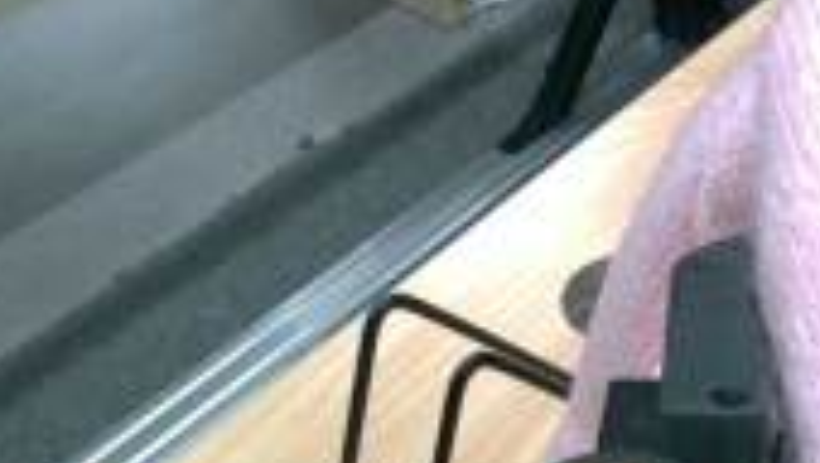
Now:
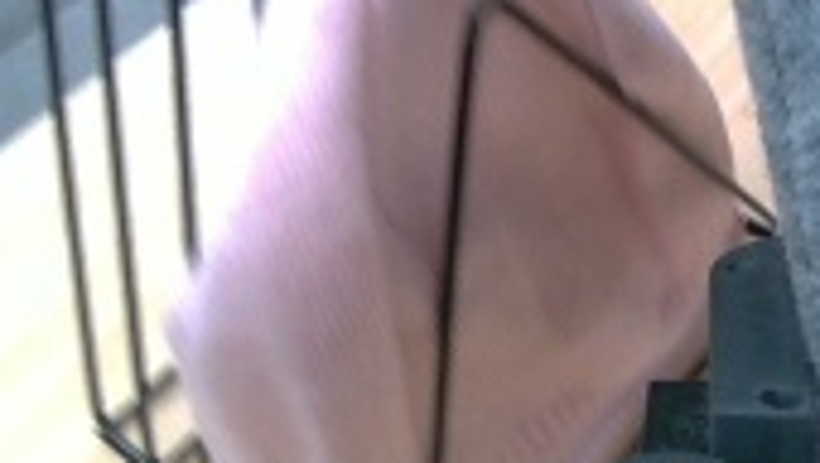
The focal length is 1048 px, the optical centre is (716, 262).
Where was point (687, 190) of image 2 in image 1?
out of view
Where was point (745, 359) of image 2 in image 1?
on the gripper
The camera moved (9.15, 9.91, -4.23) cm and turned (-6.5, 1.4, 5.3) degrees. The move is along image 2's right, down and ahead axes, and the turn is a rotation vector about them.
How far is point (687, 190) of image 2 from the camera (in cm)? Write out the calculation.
In image 1: out of view, so can't triangulate
Depth ≈ 28.3 cm
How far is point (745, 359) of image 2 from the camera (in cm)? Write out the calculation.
In image 1: it moves with the camera, so can't triangulate
Depth ≈ 8.7 cm
